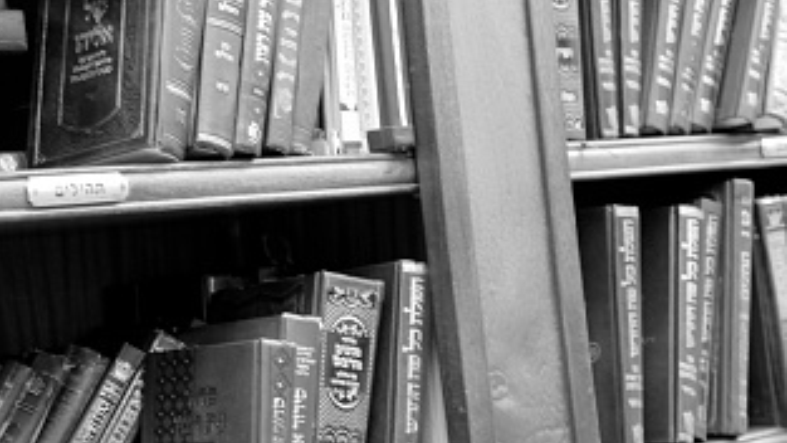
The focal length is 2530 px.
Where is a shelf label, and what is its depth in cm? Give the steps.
Position in the image: (76, 190)
Endpoints: (28, 192), (126, 185)
Size in pixels = √((126 − 28)² + (192 − 185)²) = 98 px
Real size ≈ 5.9 cm
Distance = focal length × real size ÷ size in pixels = 2530 × 5.9 ÷ 98 = 152.3 cm
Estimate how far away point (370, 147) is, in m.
1.717
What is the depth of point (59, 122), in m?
1.658
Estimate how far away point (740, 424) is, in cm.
197.4
